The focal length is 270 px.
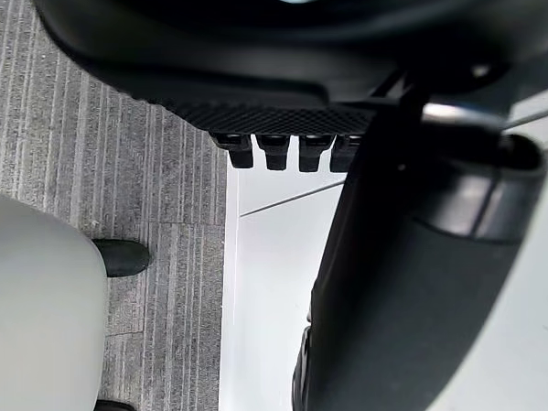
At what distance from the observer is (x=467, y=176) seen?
4.1 centimetres

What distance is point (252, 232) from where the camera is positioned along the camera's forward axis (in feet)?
1.553

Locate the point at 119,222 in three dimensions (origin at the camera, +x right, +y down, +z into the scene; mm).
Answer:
(-298, 34, 555)

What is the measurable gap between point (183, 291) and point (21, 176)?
34.8 centimetres

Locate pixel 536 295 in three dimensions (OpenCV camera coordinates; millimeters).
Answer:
(122, 42, 119)

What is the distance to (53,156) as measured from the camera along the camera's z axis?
525 millimetres

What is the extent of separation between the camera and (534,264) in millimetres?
121

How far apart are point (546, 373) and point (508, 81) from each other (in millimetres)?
144

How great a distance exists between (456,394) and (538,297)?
0.241ft

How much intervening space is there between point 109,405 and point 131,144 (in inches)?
19.47

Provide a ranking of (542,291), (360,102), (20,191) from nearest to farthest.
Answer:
(360,102), (542,291), (20,191)

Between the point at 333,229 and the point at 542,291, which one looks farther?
the point at 542,291

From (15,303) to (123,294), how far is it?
0.446 m

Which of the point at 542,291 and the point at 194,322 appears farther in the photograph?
the point at 194,322

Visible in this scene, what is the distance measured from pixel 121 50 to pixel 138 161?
587 millimetres

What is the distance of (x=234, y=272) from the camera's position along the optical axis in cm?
55.0

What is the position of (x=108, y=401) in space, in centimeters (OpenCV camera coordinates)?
(-30.5, 36.2, 51.6)

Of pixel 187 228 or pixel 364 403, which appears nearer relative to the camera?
pixel 364 403

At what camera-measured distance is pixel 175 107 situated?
70 millimetres

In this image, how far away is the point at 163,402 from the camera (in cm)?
55.0

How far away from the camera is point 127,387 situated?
1.742 feet

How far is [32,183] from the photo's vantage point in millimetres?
511

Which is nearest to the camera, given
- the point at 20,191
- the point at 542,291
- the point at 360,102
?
the point at 360,102
